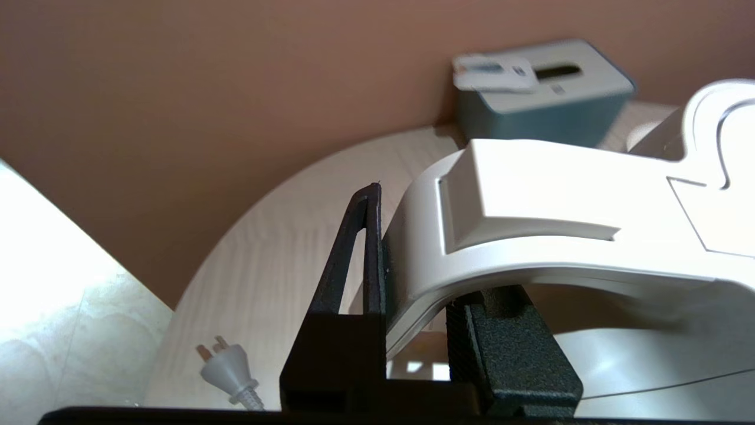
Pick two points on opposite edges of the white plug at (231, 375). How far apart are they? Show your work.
Real size ≈ 3.4 cm
Edges: (211, 384), (249, 368)
Size in pixels = √((249 - 211)² + (384 - 368)²) = 41 px
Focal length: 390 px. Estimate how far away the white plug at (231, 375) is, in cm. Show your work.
Depth = focal length × real size / size in pixels = 390 × 3.4 / 41 = 32.3 cm
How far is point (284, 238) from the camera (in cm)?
42.6
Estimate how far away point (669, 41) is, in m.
0.533
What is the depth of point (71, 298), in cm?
130.5
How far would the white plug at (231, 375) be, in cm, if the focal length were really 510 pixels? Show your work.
Depth = focal length × real size / size in pixels = 510 × 3.4 / 41 = 42.3 cm
